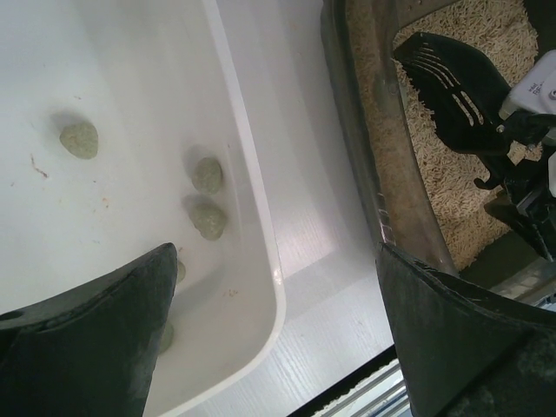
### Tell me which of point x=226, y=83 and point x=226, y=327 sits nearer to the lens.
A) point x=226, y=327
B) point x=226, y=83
B) point x=226, y=83

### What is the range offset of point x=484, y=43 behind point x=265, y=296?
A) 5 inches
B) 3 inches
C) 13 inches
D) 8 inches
B) 3 inches

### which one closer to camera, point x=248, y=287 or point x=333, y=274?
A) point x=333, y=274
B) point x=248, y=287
B) point x=248, y=287

